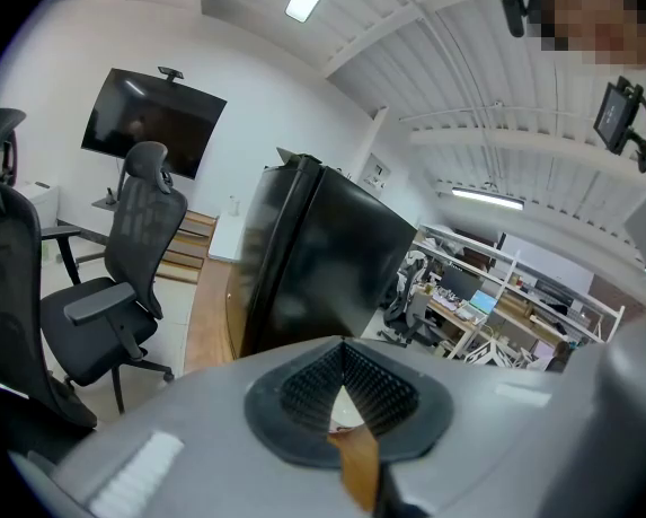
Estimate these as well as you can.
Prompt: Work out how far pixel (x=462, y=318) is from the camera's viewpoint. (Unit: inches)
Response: 59.2 inches.

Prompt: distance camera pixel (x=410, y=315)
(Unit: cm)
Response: 150.9 centimetres.

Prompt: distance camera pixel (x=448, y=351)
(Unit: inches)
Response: 68.1 inches.

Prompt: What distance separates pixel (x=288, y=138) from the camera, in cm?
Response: 161.3 centimetres.

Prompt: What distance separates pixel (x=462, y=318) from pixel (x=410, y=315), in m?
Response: 0.708 metres.

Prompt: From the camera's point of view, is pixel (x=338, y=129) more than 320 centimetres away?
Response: No.

